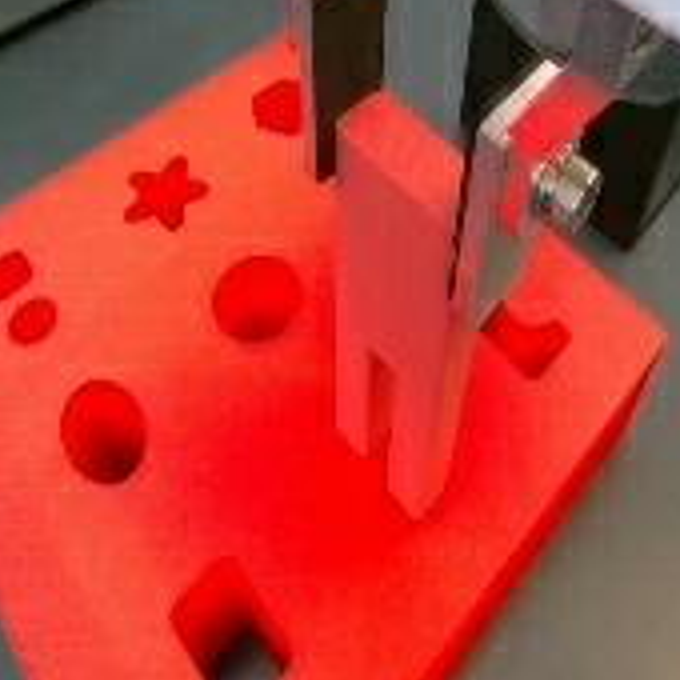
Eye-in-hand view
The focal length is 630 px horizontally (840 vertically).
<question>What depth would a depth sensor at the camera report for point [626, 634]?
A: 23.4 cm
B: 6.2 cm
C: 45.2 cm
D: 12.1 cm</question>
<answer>A</answer>
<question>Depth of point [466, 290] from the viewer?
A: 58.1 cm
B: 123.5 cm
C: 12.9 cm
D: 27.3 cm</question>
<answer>C</answer>
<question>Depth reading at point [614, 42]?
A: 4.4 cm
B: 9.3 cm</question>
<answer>B</answer>
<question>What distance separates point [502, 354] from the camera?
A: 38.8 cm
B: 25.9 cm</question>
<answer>B</answer>
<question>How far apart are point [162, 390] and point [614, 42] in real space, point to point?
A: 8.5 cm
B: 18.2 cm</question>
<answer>B</answer>
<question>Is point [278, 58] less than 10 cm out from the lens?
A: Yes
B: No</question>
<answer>B</answer>
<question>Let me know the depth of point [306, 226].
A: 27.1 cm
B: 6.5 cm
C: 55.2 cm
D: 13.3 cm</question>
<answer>A</answer>
